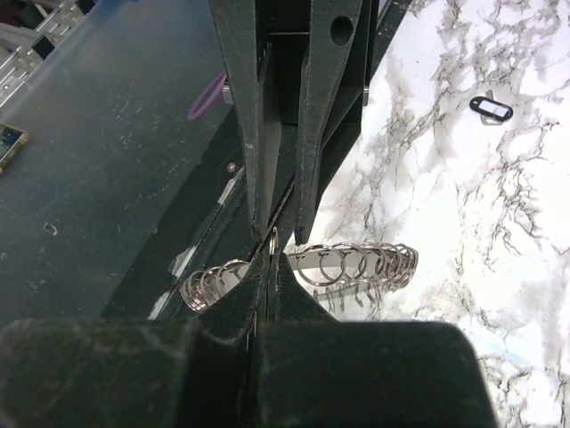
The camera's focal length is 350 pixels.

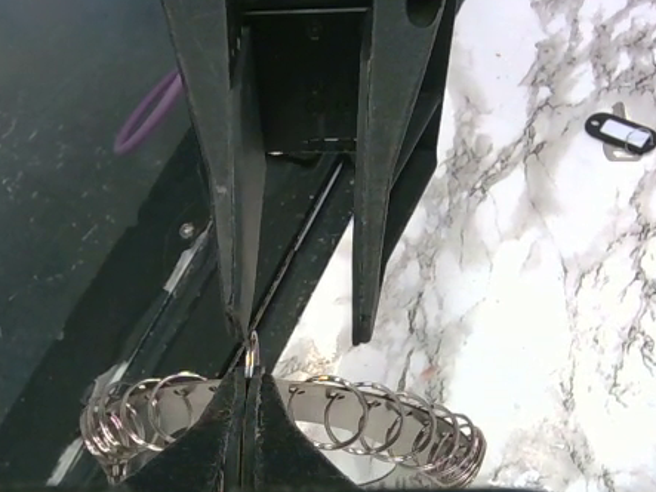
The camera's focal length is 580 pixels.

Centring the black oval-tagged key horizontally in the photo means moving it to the left.
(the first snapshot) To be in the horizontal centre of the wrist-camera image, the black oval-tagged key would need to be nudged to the left.
